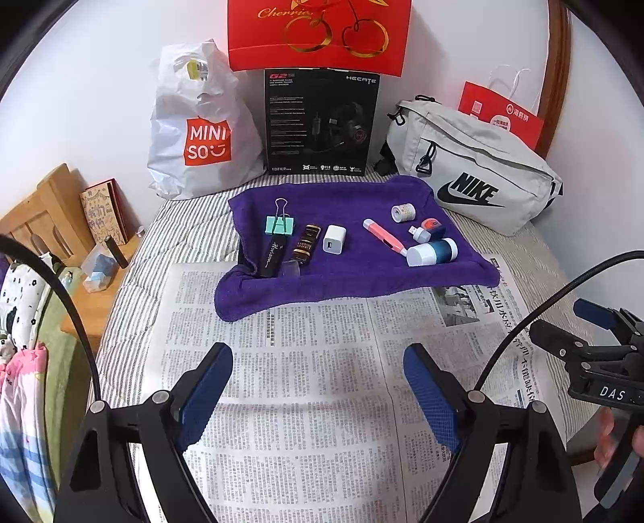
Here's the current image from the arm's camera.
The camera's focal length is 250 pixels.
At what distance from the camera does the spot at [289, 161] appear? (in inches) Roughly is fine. 19
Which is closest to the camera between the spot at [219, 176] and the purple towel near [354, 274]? purple towel near [354, 274]
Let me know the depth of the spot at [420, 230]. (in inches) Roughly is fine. 14
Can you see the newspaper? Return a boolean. true
